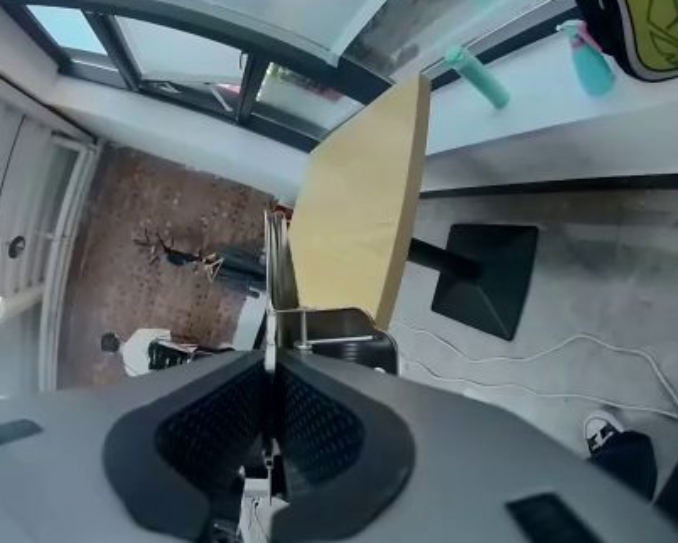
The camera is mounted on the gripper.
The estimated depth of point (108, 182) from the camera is 2015 millimeters.
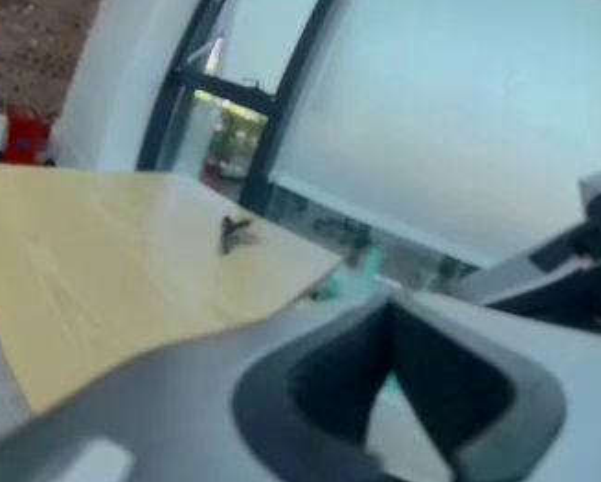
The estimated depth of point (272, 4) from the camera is 1268 millimeters.
